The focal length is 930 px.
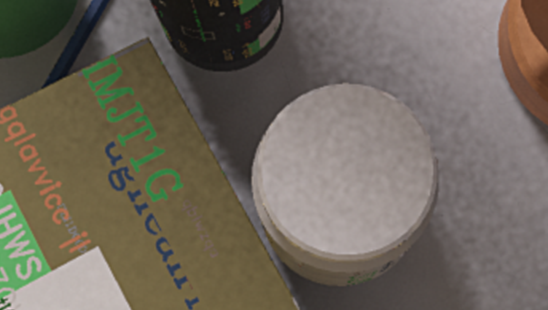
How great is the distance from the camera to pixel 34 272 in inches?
16.77

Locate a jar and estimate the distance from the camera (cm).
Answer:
(344, 183), 37.9 cm

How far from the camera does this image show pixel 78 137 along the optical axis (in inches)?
17.25

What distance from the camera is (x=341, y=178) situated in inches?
14.95

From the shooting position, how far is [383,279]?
0.471 meters

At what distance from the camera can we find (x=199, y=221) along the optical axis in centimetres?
42.8

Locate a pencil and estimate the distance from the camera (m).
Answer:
[85,26], 0.497 m
